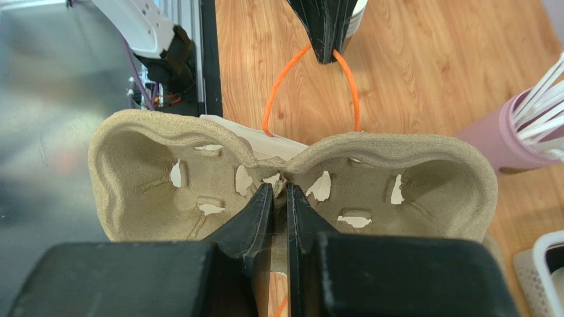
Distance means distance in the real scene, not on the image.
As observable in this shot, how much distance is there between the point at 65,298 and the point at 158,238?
166 millimetres

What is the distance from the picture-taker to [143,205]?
180 mm

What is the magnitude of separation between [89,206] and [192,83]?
0.31 metres

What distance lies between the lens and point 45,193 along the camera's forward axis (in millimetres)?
548

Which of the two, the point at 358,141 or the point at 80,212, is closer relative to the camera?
the point at 358,141

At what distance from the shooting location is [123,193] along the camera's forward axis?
6.51 inches

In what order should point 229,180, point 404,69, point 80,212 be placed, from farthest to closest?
point 404,69 > point 80,212 > point 229,180

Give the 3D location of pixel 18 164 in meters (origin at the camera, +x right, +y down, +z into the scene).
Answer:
(-0.524, 0.014, 0.567)

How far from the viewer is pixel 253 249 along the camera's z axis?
6.6cm

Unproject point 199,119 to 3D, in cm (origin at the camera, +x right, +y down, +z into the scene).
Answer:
(-3.7, -1.8, 13.5)

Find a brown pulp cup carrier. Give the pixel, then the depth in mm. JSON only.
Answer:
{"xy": [198, 175], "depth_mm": 193}

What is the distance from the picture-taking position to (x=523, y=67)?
1.878ft

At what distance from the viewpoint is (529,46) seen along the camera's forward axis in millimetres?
583

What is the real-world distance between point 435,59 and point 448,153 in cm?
56.3

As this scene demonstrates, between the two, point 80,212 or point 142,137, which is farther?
point 80,212

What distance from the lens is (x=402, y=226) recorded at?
0.17m

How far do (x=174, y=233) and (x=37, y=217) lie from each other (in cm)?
52.8

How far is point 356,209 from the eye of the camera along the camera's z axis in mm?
181
